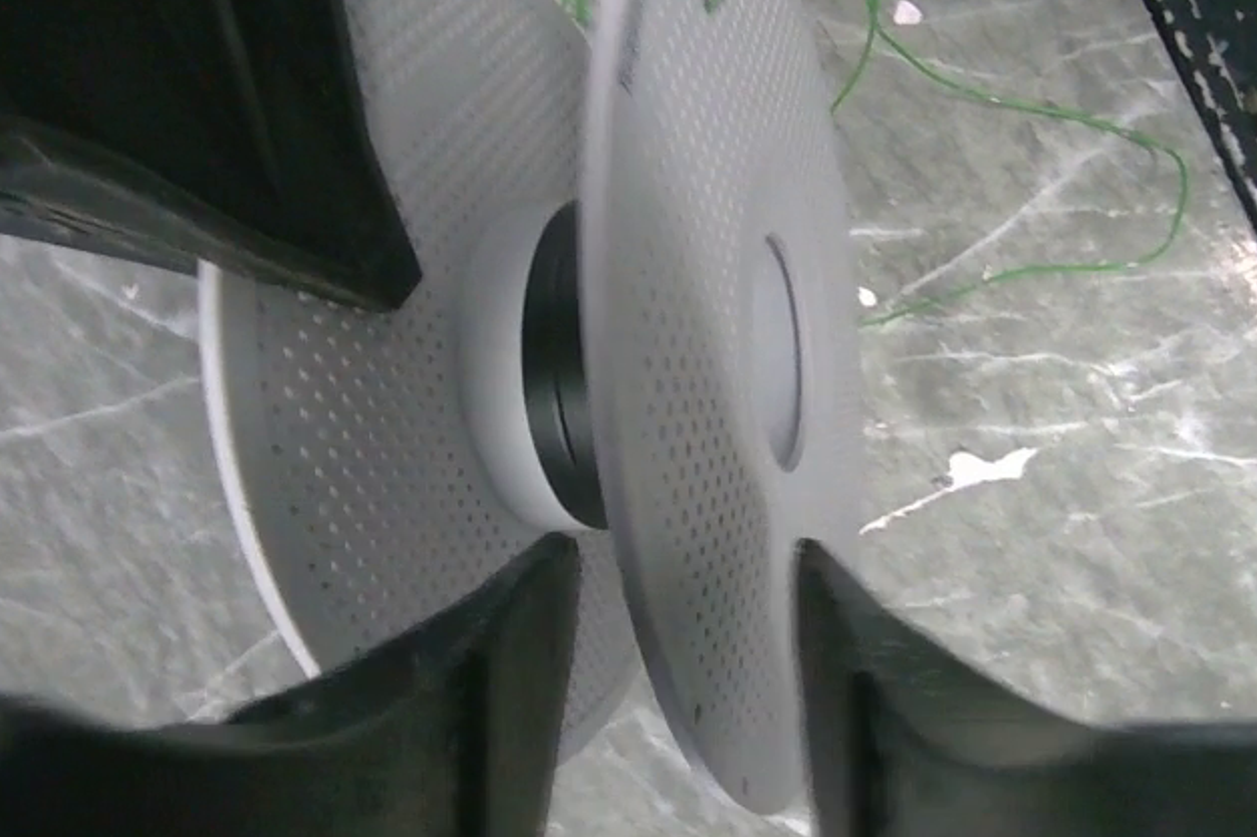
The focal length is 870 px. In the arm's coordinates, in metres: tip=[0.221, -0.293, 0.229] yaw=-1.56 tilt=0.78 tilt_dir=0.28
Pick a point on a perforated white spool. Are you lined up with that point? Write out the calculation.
Perforated white spool: at (374, 522)
Spot straight below the gripper: (683, 550)
Offset right in the image ≈ -0.056 m
Offset up in the image ≈ 0.003 m
Image right, in the arm's axes = (cos(yaw), sin(yaw)) = (cos(-1.56), sin(-1.56)) = (0.011, -1.000)
Image up, in the arm's axes = (-sin(yaw), cos(yaw)) = (1.000, 0.011)
Move = offset right × image right + offset up × image up = -0.056 × (0.011, -1.000) + 0.003 × (1.000, 0.011) = (0.002, 0.056) m
New position = tip + move = (0.221, -0.293) + (0.002, 0.056) = (0.223, -0.237) m
Distance to move = √(0.002² + 0.056²) = 0.056 m
Lined up (within 0.02 m)? 0.056 ≥ 0.02, so no
